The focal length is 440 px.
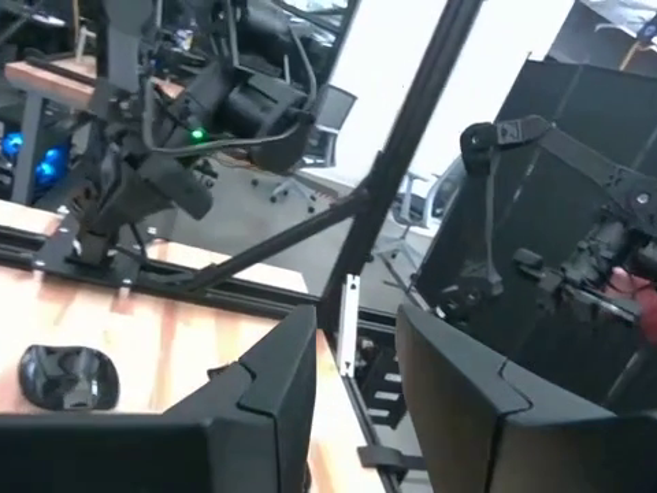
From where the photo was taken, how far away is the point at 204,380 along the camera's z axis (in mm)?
518

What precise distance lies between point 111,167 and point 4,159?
219.9cm

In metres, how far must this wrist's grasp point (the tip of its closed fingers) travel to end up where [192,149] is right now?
0.349

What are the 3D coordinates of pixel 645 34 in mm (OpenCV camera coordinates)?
(2636, -1760, 3722)

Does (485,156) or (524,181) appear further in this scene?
(524,181)

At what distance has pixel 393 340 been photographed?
763 mm

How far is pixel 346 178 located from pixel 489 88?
57.18 inches

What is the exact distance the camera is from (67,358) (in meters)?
0.430

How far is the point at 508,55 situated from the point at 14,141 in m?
3.553

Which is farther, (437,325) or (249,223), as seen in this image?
(249,223)

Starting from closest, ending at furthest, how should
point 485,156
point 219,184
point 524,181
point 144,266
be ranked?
1. point 144,266
2. point 485,156
3. point 524,181
4. point 219,184

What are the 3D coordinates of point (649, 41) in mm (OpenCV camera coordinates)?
(2638, -1683, 3678)

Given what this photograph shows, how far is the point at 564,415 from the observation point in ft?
0.190

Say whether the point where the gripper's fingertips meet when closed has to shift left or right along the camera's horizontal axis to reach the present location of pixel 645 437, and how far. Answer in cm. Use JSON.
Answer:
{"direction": "right", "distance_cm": 1.8}

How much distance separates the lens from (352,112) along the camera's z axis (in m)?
4.063

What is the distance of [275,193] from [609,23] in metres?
3.304

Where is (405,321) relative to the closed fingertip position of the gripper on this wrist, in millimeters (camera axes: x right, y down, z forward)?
(9, -4, -11)

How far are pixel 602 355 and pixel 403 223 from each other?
6.183 ft

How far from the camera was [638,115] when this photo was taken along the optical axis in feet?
6.543

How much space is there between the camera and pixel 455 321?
2.632ft

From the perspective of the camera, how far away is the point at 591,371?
2.021 meters

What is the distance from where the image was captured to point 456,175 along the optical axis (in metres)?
3.477

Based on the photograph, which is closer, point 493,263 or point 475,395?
point 475,395

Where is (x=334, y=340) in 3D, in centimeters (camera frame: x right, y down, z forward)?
(0.9, 14.9, 70.6)

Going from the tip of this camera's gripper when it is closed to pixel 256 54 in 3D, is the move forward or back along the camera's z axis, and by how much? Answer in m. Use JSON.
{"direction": "forward", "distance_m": 0.312}

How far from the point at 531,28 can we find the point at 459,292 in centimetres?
371.3

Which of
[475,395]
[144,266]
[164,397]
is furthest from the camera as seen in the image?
[144,266]
